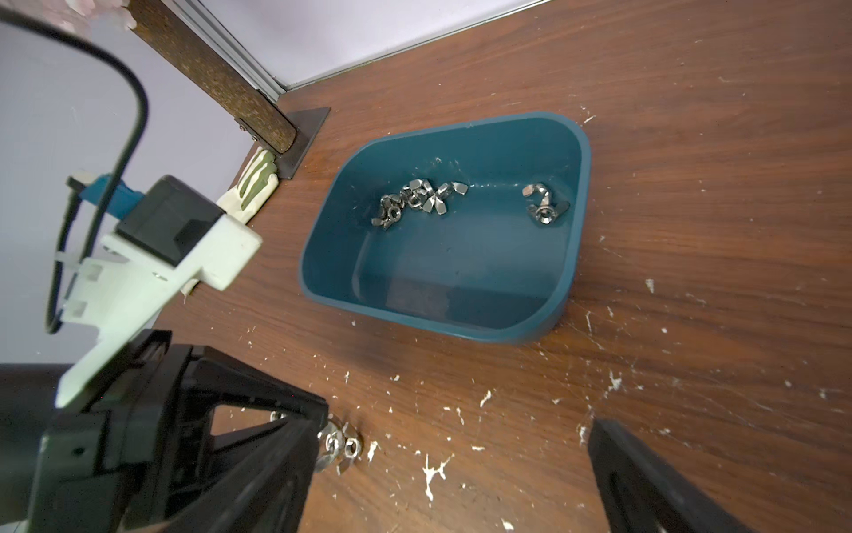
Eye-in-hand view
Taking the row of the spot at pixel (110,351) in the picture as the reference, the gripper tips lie below it.
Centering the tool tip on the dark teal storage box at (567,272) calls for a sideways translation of 7.1 centimetres to the right.
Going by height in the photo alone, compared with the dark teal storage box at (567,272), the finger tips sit lower.
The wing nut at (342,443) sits 25.9 centimetres from the camera.
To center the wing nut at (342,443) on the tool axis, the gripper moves 8.6 centimetres to the left and 15.5 centimetres down.
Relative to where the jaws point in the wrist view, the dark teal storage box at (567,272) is 1.1 centimetres up.
